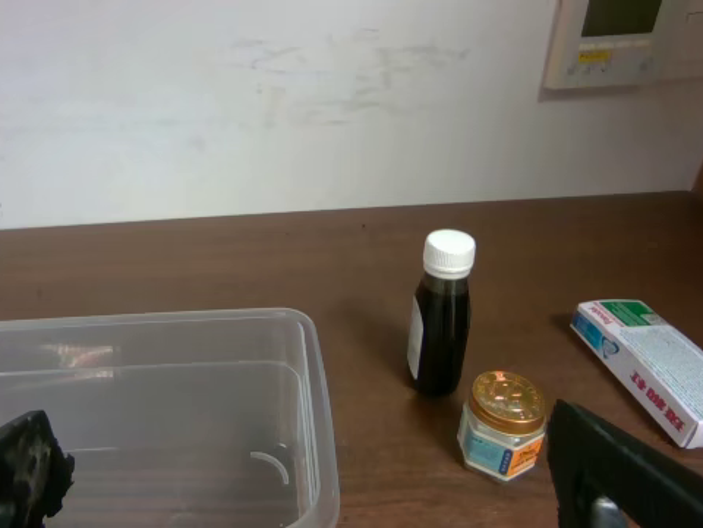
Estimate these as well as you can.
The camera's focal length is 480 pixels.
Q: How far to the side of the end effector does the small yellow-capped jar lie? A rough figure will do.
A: right: 119 millimetres
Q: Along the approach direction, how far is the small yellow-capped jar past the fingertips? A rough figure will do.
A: 124 millimetres
